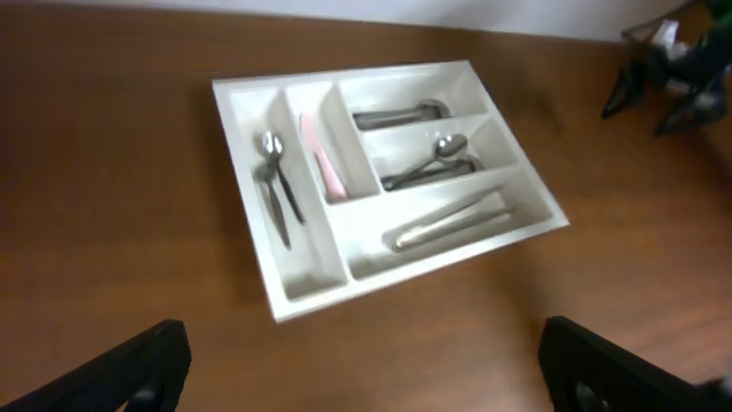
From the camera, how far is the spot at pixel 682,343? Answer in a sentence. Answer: In camera coordinates, the spot at pixel 682,343 has a depth of 56.1 cm.
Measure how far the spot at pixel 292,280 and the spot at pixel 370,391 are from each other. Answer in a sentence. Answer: A straight line from the spot at pixel 292,280 to the spot at pixel 370,391 would be 15.7 cm long.
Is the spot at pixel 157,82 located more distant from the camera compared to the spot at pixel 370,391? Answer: yes
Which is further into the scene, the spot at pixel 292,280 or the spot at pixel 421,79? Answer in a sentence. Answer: In this photo, of the spot at pixel 292,280 and the spot at pixel 421,79, the more distant one is the spot at pixel 421,79.
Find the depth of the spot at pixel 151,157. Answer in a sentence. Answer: The spot at pixel 151,157 has a depth from the camera of 48.3 cm.
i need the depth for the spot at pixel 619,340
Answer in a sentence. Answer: The estimated depth of the spot at pixel 619,340 from the camera is 53.5 cm.
